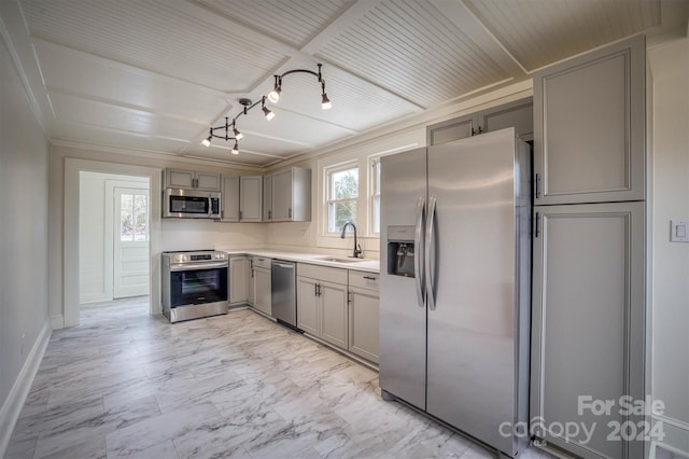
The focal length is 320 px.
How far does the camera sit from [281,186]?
4922 mm

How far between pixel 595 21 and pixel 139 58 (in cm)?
287

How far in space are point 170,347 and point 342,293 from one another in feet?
6.52

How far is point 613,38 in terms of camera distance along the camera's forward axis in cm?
194

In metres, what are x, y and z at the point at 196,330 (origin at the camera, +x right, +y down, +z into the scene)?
(-1.87, 1.27, 3.98)

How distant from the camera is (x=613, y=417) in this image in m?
1.60

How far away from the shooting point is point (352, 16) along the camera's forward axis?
69.0 inches

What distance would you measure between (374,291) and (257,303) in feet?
8.18

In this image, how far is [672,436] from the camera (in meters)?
1.84

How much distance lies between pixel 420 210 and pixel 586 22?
4.61 ft

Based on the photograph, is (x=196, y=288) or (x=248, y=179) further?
(x=248, y=179)

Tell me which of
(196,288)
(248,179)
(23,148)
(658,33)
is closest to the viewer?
(658,33)

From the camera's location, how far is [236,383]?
263cm

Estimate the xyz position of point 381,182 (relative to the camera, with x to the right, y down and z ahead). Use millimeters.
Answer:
(285, -359, 2414)

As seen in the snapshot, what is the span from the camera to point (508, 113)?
7.33 feet

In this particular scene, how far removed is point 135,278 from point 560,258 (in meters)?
6.64

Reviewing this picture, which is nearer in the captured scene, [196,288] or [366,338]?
[366,338]

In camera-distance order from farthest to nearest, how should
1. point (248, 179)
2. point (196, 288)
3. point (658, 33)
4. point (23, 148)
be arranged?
point (248, 179)
point (196, 288)
point (23, 148)
point (658, 33)

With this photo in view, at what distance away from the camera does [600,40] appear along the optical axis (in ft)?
6.45

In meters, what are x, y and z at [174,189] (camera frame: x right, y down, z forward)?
(-2.52, -0.60, 4.69)

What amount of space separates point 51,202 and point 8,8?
3152 millimetres

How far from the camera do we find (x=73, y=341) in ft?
11.8
